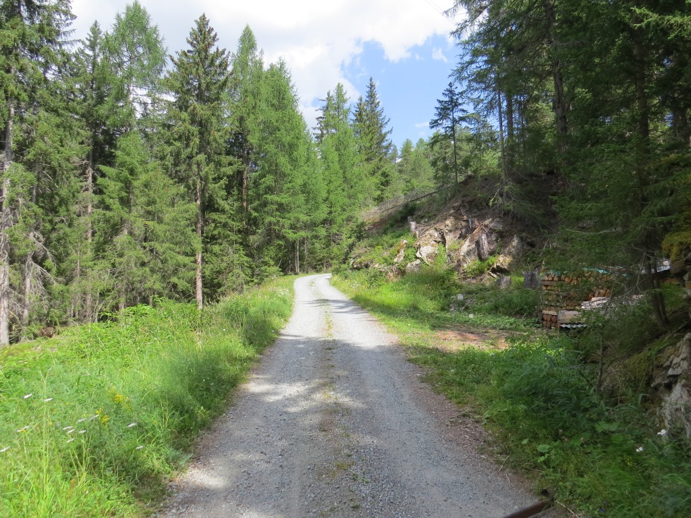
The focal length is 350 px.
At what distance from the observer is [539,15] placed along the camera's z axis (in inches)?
431

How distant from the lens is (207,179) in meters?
21.1

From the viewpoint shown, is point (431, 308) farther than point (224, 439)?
Yes

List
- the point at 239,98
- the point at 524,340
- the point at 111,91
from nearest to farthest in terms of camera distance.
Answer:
1. the point at 524,340
2. the point at 111,91
3. the point at 239,98

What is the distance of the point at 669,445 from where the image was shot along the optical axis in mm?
2516

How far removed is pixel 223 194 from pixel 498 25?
17.2 m

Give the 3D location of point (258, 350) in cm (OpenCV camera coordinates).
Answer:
(-189, 199, 750)

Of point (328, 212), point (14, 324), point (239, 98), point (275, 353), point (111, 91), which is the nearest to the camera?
point (275, 353)

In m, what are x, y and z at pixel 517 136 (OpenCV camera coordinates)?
(7.51, -5.34, 15.03)

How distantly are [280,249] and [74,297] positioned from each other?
60.7 ft

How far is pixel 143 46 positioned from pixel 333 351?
82.8 feet

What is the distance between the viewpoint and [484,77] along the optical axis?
12.2 metres

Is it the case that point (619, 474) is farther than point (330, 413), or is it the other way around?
point (330, 413)

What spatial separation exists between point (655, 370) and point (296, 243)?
32015 millimetres

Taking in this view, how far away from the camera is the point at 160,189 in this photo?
1859 cm

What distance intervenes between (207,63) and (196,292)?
46.9ft

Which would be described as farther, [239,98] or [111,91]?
[239,98]

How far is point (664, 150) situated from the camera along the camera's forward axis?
3.46 metres

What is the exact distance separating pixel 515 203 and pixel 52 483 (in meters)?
15.1

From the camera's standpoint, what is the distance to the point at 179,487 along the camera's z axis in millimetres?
2998

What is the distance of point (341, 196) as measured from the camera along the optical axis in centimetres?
3562

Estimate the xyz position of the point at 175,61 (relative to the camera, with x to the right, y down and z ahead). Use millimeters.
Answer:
(-10024, -11651, 20297)

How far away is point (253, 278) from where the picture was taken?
25359 millimetres
